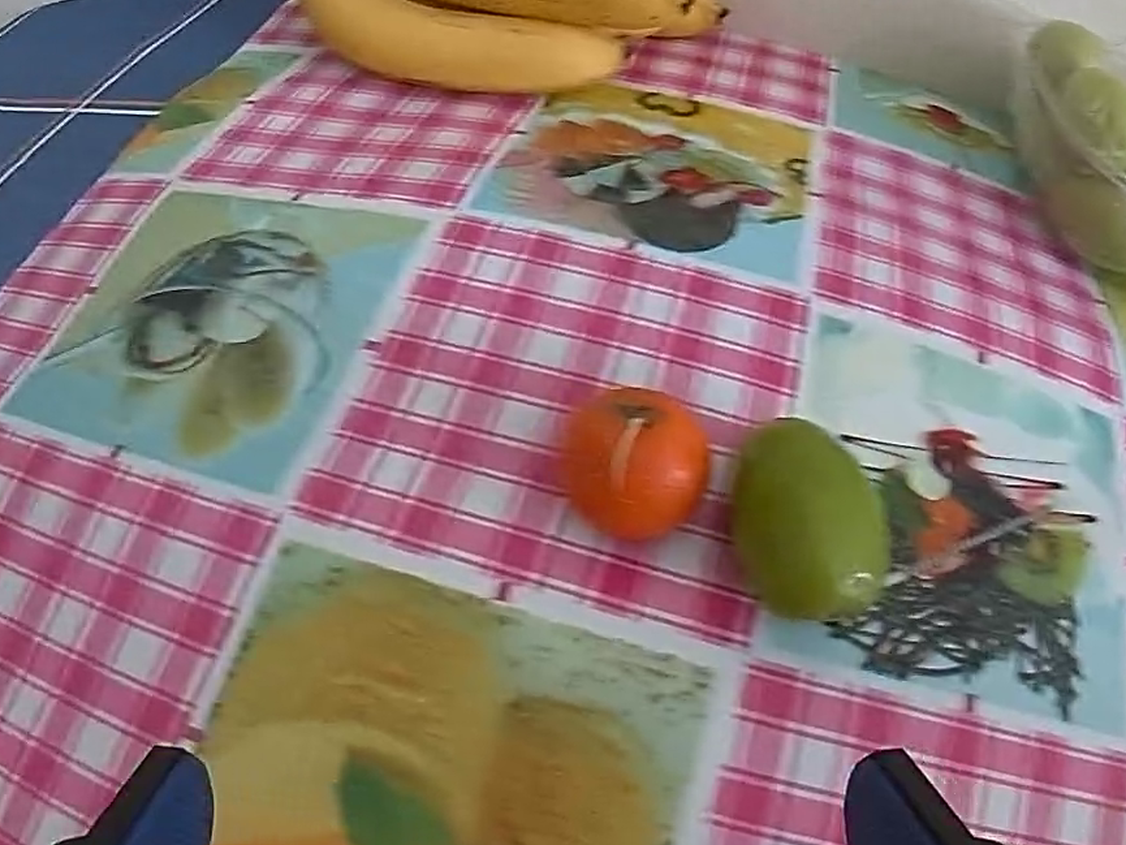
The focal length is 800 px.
With a dark bar growing down from the image's top, would the orange @ [631, 445] stay uncovered longer than the green plum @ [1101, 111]? yes
A vertical partition drawn in the image halfway between the green plum and the orange @ [631, 445] splits the picture in two. Which part holds the green plum: right or left? right
Suppose a gust pushed the orange @ [631, 445] rightward in the camera's view. Would that bring it nearer to the green plum side to side? yes
With y measured upward from the image's bottom edge, which of the orange @ [631, 445] or the green plum comes first when sorting by y descending? the green plum
